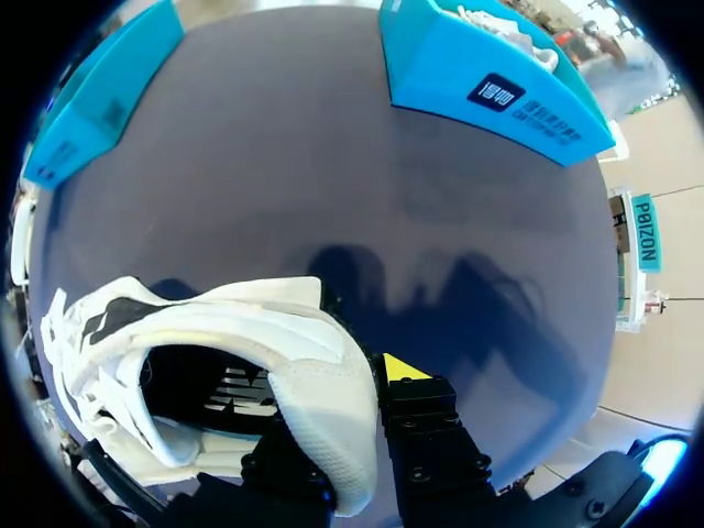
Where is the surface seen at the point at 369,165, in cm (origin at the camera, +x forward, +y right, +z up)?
(21.3, 0.2, 10.4)

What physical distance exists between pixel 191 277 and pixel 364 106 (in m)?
0.257

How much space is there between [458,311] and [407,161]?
16.6cm

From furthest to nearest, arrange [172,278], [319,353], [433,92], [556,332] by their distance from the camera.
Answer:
1. [556,332]
2. [433,92]
3. [172,278]
4. [319,353]

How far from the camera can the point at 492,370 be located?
0.765ft

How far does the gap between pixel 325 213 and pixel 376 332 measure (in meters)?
0.118

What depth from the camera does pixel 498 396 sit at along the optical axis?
0.235m

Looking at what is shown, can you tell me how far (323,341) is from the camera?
8.4 centimetres

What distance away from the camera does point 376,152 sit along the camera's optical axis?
0.215 meters

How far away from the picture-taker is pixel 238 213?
0.187m

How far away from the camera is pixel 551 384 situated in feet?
0.856

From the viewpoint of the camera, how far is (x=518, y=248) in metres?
0.248

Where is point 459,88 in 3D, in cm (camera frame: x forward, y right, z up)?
(17.8, 9.9, 19.6)

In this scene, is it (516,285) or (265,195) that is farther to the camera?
(516,285)

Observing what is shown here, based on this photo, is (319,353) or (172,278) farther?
(172,278)

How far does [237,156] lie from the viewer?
187 mm

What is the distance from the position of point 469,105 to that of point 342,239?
220 millimetres

